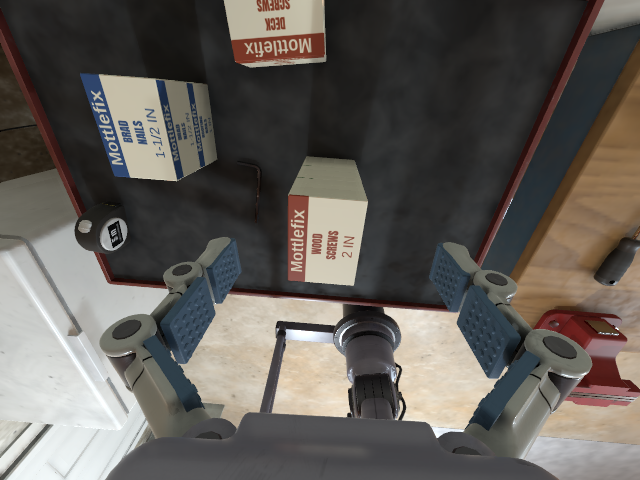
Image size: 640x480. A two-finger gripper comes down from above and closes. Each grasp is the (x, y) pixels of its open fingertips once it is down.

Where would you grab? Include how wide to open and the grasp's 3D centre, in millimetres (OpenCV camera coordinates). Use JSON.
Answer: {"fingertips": [[283, 227], [367, 233]], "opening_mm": 90, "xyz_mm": [6, -10, 268]}

